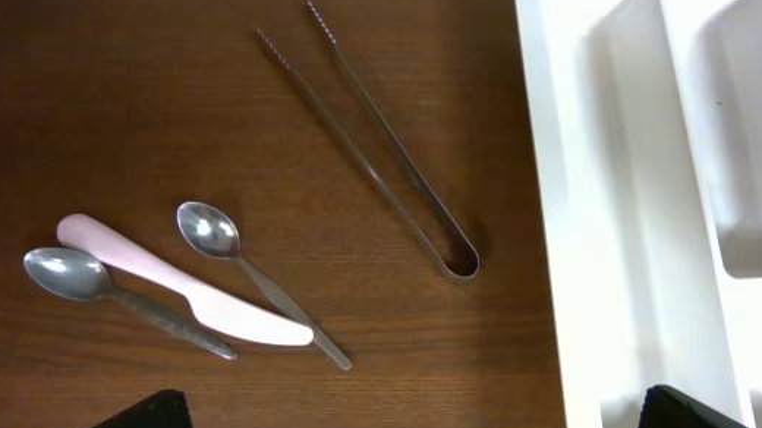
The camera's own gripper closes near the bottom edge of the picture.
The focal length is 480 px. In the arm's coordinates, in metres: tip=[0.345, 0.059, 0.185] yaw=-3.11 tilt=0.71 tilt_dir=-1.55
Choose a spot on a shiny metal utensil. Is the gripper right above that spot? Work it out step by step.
Shiny metal utensil: pixel (457, 268)
Spot straight below the gripper: (413, 383)
Error right in the picture ≈ 0.027 m
Error up in the picture ≈ 0.070 m
Picture right, in the arm's axes = (cos(yaw), sin(yaw)) = (cos(-3.11), sin(-3.11)) = (-1.000, -0.032)
Picture up, in the arm's axes = (-sin(yaw), cos(yaw)) = (0.032, -1.000)
Move = error right × picture right + error up × picture up = 0.027 × (-1.000, -0.032) + 0.070 × (0.032, -1.000) = (-0.025, -0.071) m
New position = tip + move = (0.345, 0.059) + (-0.025, -0.071) = (0.320, -0.012) m
Distance to move = √((-0.025)² + (-0.071)²) = 0.075 m
Lined up (within 0.02 m)? 0.075 ≥ 0.02, so no
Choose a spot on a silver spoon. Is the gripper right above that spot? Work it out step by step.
Silver spoon: pixel (207, 227)
Spot straight below the gripper: (413, 383)
Error right in the picture ≈ -0.123 m
Error up in the picture ≈ 0.089 m
Picture right, in the arm's axes = (cos(yaw), sin(yaw)) = (cos(-3.11), sin(-3.11)) = (-1.000, -0.032)
Picture up, in the arm's axes = (-sin(yaw), cos(yaw)) = (0.032, -1.000)
Move = error right × picture right + error up × picture up = -0.123 × (-1.000, -0.032) + 0.089 × (0.032, -1.000) = (0.126, -0.085) m
New position = tip + move = (0.345, 0.059) + (0.126, -0.085) = (0.471, -0.026) m
Distance to move = √(0.126² + (-0.085)²) = 0.152 m
Lined up (within 0.02 m)? 0.152 ≥ 0.02, so no
